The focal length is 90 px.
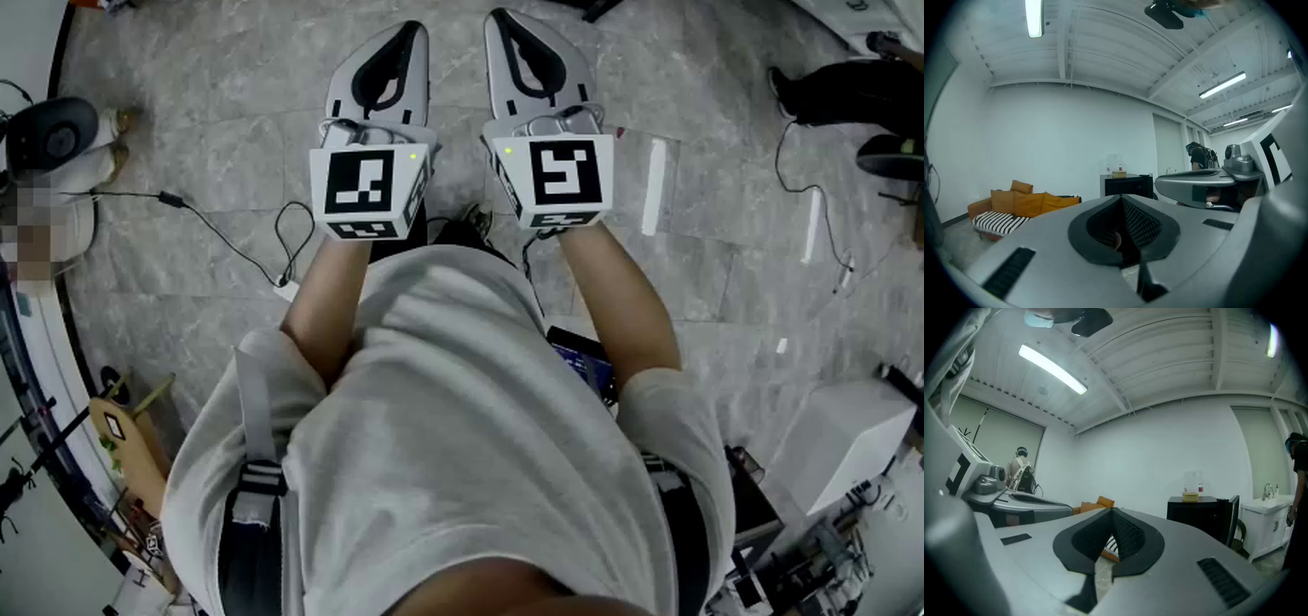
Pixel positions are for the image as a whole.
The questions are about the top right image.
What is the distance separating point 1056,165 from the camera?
50.87 inches

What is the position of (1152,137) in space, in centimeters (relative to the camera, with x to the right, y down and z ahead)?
(83.7, -37.0, 200.5)

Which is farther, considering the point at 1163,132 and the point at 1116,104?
the point at 1163,132

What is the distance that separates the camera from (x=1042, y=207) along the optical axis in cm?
97.1

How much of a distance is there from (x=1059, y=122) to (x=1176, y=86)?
2.537m

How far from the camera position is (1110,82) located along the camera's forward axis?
5.131 feet

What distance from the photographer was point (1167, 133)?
241.1 cm

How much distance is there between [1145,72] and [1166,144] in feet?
5.955

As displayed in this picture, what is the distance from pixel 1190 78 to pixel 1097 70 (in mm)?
1865

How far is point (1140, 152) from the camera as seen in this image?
6.058 ft

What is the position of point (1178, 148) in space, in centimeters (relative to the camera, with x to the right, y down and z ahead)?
(194.4, -17.4, 255.2)

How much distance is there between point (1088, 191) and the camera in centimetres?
143.1

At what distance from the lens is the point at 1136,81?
1.594 metres

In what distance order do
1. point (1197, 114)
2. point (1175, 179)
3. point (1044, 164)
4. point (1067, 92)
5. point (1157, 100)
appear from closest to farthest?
point (1175, 179)
point (1044, 164)
point (1067, 92)
point (1157, 100)
point (1197, 114)

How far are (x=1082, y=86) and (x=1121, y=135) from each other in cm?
128.8

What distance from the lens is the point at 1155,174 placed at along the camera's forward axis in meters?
1.947

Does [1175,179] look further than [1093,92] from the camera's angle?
No
